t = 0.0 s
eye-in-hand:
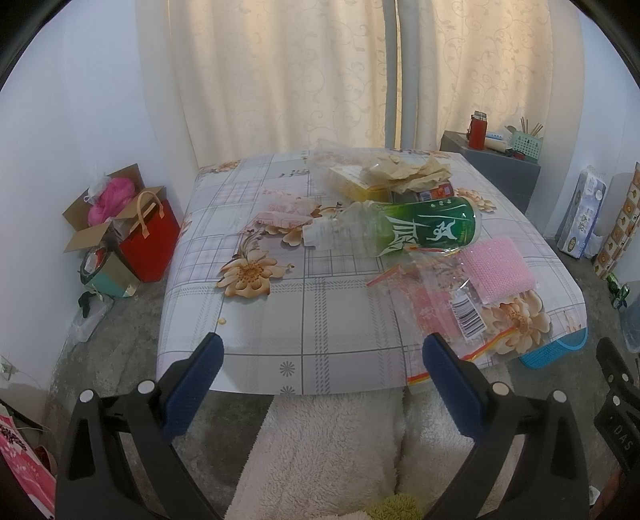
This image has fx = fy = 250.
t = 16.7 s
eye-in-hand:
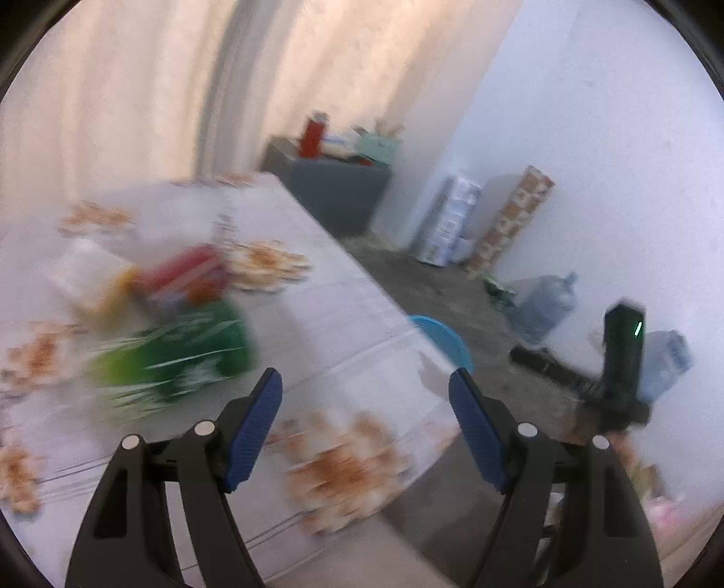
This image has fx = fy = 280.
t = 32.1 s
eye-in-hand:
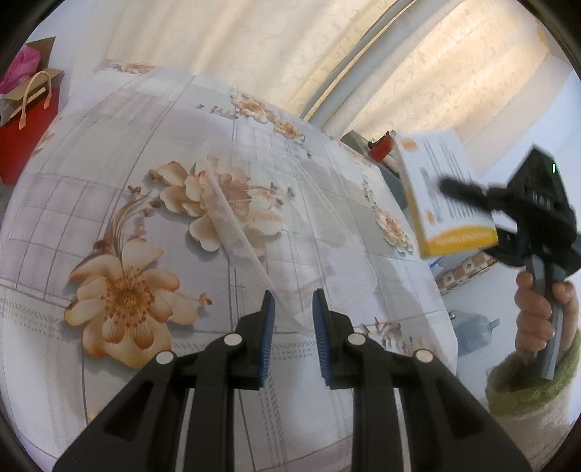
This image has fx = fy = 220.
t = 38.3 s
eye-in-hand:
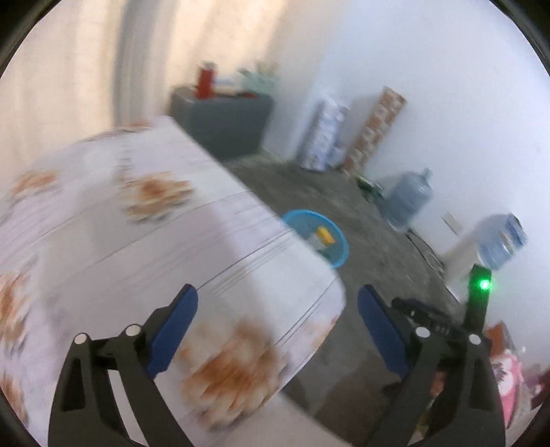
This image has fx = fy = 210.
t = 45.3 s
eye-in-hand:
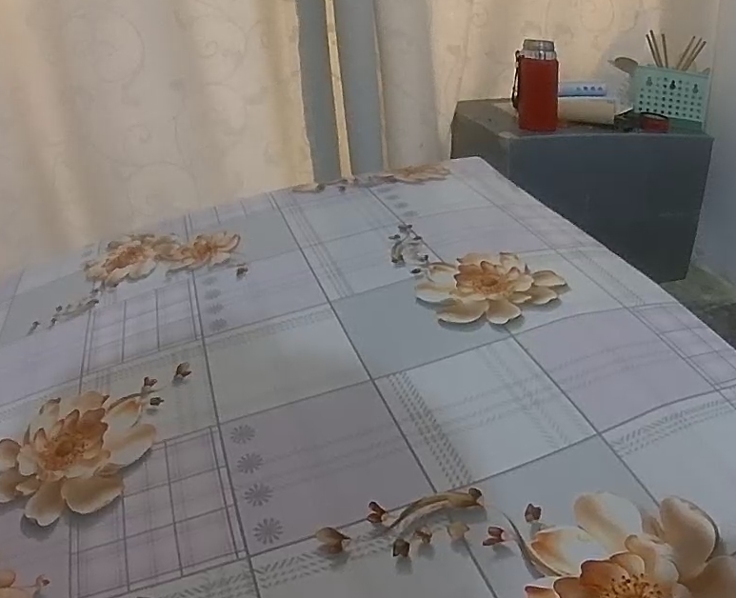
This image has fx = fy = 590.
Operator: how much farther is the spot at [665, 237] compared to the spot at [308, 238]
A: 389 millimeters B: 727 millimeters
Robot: B
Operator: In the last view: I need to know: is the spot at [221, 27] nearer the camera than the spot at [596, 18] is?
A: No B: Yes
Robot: B
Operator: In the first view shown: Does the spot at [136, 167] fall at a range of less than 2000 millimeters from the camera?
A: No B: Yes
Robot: B
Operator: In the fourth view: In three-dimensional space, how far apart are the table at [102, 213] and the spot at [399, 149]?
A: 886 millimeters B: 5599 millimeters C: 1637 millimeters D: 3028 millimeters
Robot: C
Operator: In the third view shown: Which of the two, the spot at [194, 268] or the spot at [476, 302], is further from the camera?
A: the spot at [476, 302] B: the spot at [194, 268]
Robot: A
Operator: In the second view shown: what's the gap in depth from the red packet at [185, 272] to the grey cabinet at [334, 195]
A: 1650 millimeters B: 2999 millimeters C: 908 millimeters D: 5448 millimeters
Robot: C
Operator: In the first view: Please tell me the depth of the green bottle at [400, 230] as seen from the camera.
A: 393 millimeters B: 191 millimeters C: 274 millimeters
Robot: C
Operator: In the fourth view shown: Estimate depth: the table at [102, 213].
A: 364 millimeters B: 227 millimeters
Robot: B
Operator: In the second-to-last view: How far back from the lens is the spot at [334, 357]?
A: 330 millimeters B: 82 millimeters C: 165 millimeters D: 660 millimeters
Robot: D
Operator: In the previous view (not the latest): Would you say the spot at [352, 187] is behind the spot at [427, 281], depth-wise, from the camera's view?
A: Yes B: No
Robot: A
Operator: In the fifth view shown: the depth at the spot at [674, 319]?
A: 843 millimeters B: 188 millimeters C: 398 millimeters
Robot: C
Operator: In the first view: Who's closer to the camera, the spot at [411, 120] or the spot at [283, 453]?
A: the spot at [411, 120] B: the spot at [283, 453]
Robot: B
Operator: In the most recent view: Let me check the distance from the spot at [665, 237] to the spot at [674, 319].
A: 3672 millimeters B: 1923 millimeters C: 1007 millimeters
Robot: C
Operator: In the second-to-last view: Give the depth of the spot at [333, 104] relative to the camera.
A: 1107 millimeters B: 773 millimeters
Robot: A
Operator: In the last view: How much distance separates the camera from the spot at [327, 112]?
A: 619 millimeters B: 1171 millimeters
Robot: B
